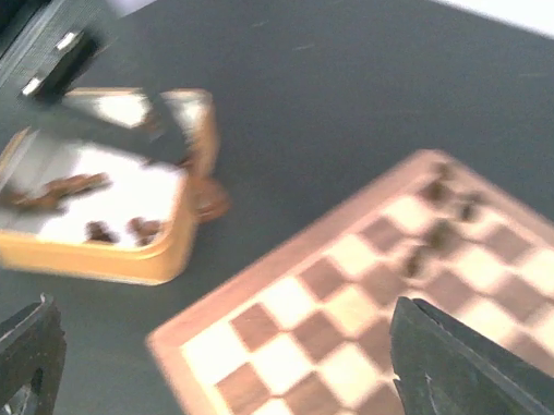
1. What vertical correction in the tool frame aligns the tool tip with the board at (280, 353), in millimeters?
The gripper should go 159 millimeters down.
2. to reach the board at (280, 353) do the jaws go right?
yes
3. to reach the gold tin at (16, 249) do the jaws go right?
no
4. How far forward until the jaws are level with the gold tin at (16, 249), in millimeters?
About 213 millimeters, forward only.
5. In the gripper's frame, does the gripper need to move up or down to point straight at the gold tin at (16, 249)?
You'd move down.
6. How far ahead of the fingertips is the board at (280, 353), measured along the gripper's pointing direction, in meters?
I'd say 0.132 meters.
